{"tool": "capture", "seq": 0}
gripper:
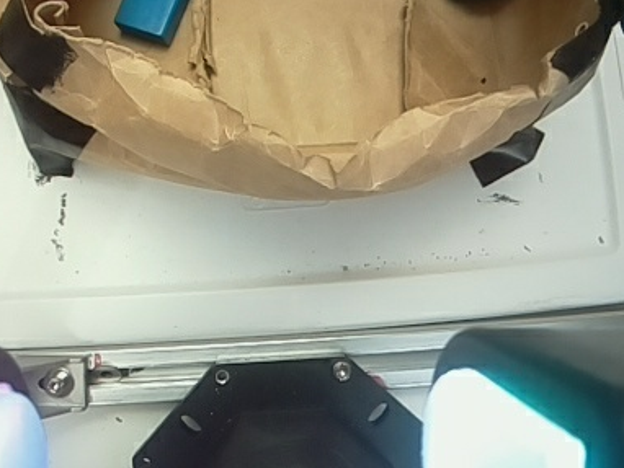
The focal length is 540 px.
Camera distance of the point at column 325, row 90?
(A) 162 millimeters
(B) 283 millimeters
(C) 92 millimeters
B
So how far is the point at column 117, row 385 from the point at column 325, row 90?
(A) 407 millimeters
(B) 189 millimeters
B
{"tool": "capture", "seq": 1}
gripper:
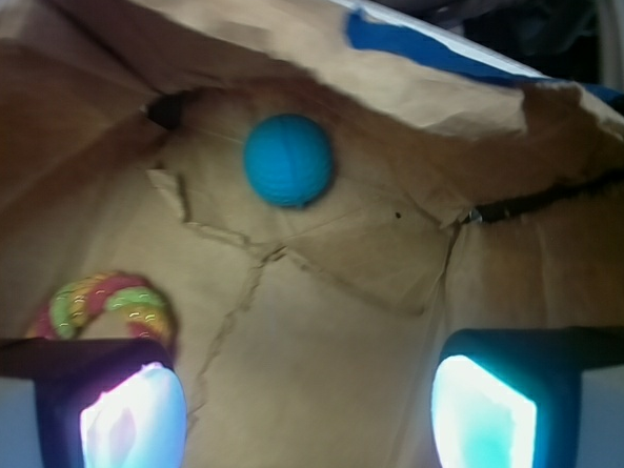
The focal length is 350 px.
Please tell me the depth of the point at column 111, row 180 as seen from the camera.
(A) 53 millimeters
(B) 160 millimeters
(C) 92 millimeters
B
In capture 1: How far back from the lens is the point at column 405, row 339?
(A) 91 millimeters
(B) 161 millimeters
B
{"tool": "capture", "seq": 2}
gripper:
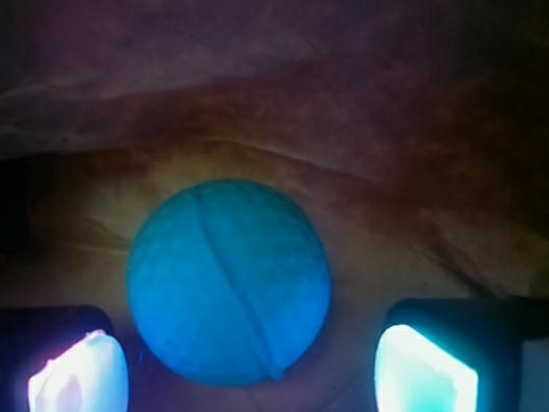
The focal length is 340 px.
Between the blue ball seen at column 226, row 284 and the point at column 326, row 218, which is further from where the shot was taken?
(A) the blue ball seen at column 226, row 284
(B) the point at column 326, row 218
B
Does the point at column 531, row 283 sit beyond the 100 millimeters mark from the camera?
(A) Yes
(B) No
B
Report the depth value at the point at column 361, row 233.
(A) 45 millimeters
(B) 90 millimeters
B
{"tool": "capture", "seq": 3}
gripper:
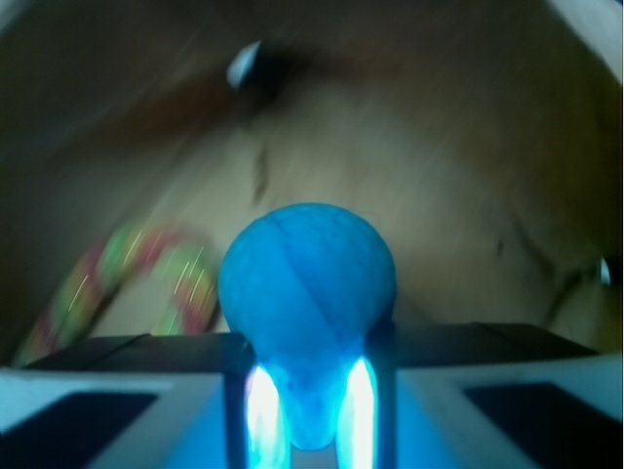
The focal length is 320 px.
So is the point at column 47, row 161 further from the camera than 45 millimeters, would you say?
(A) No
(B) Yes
B
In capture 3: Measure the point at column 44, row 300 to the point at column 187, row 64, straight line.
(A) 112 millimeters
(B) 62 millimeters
A
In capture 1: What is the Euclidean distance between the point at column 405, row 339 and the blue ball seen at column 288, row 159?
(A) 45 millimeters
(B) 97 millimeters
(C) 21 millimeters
B
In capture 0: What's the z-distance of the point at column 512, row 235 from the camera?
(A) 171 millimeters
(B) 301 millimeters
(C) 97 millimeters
B
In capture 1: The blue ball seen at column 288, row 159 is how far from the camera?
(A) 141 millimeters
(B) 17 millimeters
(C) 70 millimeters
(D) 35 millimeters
A
